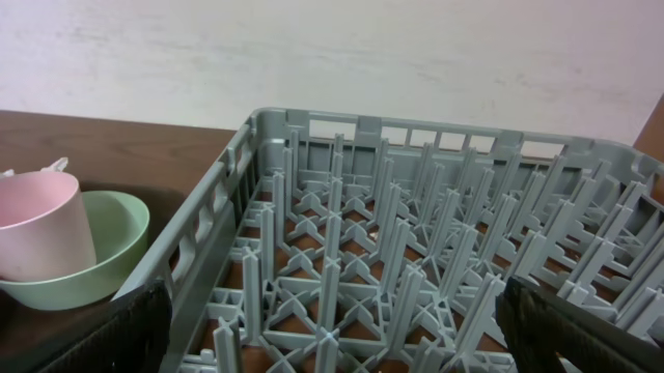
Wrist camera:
how far between the point at [159, 146] and the rack located at [416, 290]
A. 72.2cm
B. 48.0cm
=> B
which one is more distant the point at [639, 80] or the rack located at [416, 290]
A. the point at [639, 80]
B. the rack located at [416, 290]
=> A
Distance of the point at [126, 220] from the lens?
A. 19.6cm
B. 33.0cm
C. 11.6cm
=> B
